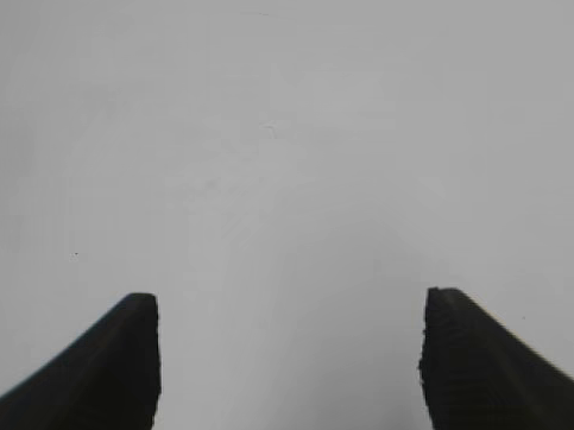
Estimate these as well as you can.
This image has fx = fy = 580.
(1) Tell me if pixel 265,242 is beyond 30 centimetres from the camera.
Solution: Yes.
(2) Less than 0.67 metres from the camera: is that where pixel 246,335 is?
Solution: Yes.
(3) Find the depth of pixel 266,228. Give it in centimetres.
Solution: Depth: 42.6 centimetres.
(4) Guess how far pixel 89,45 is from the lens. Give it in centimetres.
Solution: 55.1 centimetres, roughly.
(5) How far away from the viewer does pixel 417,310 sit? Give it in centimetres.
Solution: Pixel 417,310 sits about 38.6 centimetres away.
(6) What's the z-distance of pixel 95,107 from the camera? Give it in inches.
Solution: The camera is 19.8 inches from pixel 95,107.
